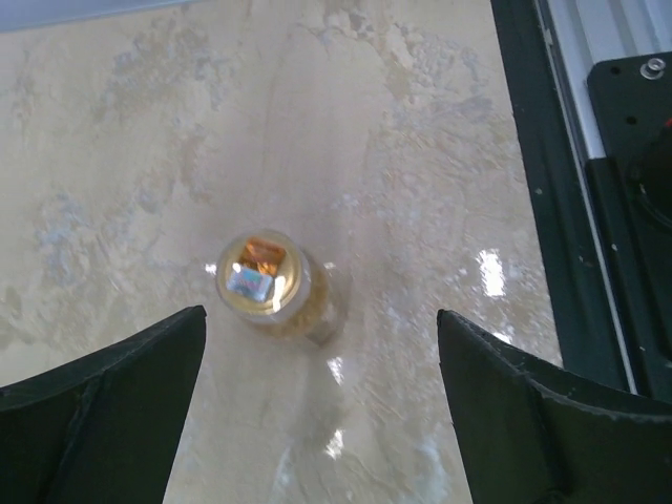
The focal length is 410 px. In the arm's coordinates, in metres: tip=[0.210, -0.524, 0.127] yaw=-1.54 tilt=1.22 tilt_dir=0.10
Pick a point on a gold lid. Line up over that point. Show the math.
Gold lid: pixel (288, 278)
Spot straight below the gripper: (362, 359)
Error right in the image ≈ -0.016 m
Error up in the image ≈ 0.022 m
Image right, in the arm's axes = (cos(yaw), sin(yaw)) = (cos(-1.54), sin(-1.54)) = (0.031, -1.000)
Image up, in the arm's axes = (-sin(yaw), cos(yaw)) = (1.000, 0.031)
Move = error right * image right + error up * image up = -0.016 * (0.031, -1.000) + 0.022 * (1.000, 0.031) = (0.022, 0.017) m
New position = tip + move = (0.210, -0.524) + (0.022, 0.017) = (0.232, -0.507) m
Length of the move = sqrt(0.022^2 + 0.017^2) = 0.028 m
Already lined up (within 0.02 m)? 0.028 >= 0.02, so no
